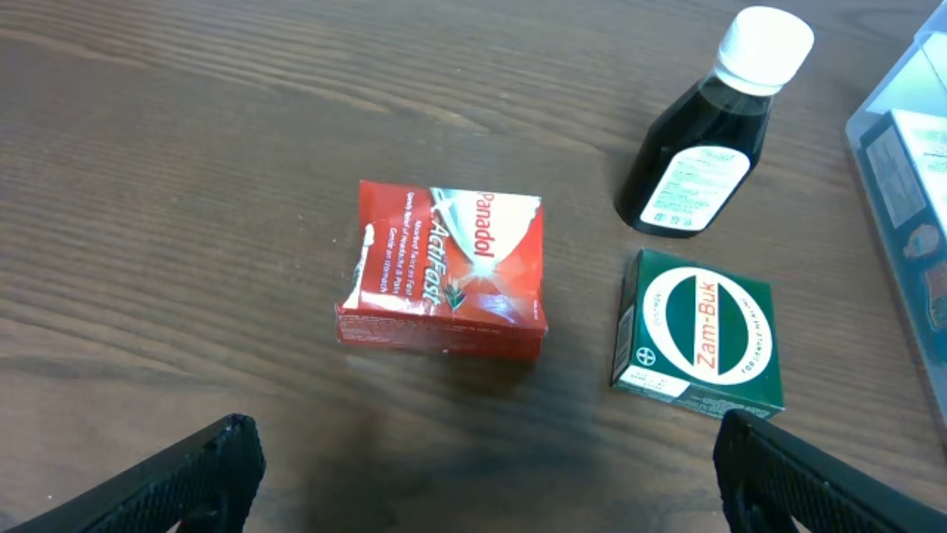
Operator: Tell me the sideways distance I'd have to cover to line up with the red cardboard carton marked Panadol at (441, 273). (Unit: cm)
Robot: Left by 1.4cm.
Operator: What two moves in the plane at right angles to the fingers would put the TCP in line with the white cap at (765, 49)?
[A] right by 10.9cm and up by 6.7cm
[B] left by 10.9cm and up by 6.7cm
[C] right by 10.9cm and down by 6.7cm
[D] left by 10.9cm and down by 6.7cm
Robot: A
Operator: How deep is the white cap at (765, 49) relative to the fingertips, in the gripper's pointing direction?
[A] 56.9cm
[B] 12.6cm
[C] 120.9cm
[D] 26.8cm
Robot: B
